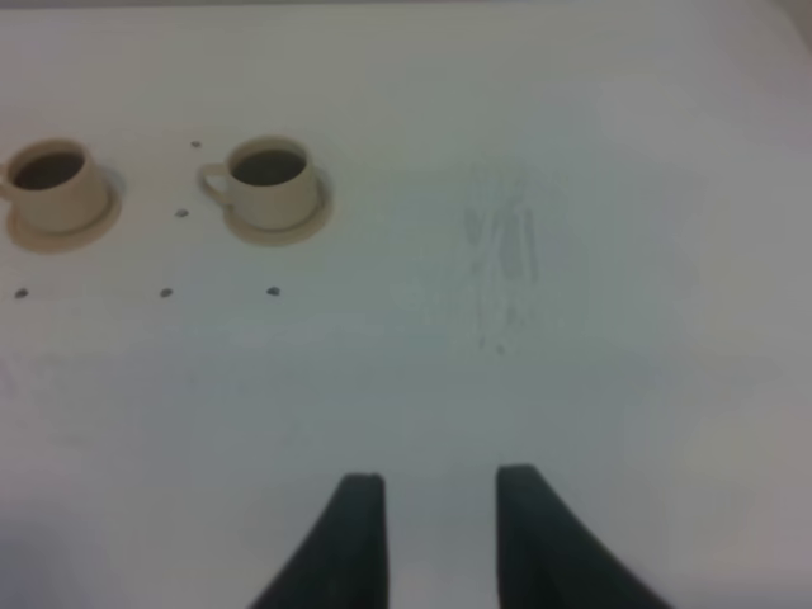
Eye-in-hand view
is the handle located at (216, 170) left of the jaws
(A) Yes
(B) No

(A)

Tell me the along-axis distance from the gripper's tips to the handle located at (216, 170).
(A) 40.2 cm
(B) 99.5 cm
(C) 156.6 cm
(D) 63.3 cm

(A)

